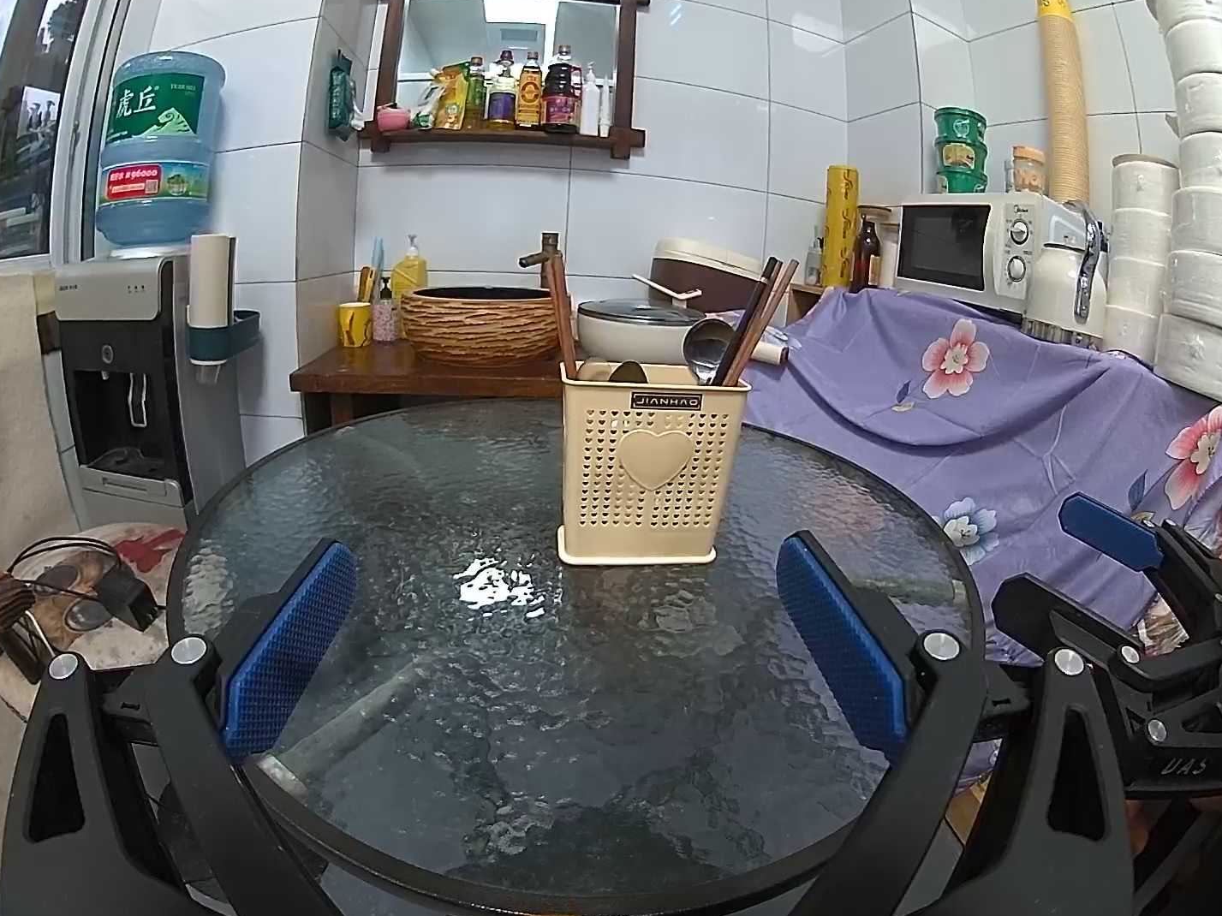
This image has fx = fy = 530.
Tell me if the perforated utensil holder @ (649, 475) would slide into a 0.3m opening without touching the sides. Format: JSON
=> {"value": true}
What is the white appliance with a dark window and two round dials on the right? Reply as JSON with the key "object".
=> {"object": "microwave oven"}
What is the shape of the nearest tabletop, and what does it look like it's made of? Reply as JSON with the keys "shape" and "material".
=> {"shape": "round", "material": "textured glass"}
Could you check which is nearer to the camera, the perforated utensil holder @ (649, 475) or the round table @ (482, 668)? Format: JSON
=> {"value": "round table"}
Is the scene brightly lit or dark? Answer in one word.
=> Bright
